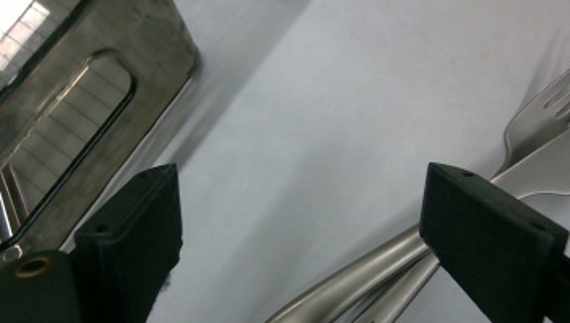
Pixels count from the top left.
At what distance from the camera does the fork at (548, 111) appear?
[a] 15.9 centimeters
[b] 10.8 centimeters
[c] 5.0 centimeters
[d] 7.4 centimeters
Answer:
a
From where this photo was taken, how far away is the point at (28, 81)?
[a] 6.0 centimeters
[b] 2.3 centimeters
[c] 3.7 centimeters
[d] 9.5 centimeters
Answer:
d
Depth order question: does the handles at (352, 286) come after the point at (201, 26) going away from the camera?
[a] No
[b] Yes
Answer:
a
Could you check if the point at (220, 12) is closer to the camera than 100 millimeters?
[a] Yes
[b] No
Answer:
b
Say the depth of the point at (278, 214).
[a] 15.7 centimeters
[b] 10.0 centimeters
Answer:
a
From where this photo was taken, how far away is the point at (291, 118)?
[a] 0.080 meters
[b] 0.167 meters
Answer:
b
